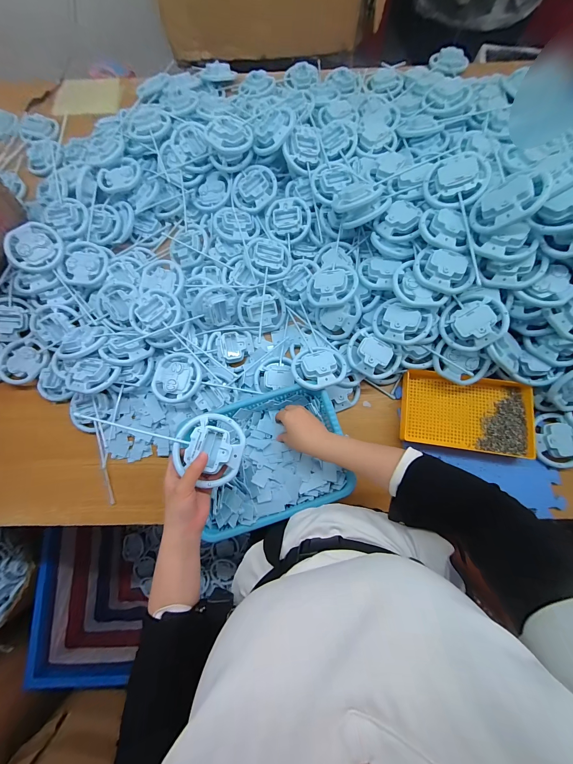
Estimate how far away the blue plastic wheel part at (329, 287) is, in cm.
58.1
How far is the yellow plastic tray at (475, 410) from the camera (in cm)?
58.3
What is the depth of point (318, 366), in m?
0.534
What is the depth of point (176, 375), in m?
0.566
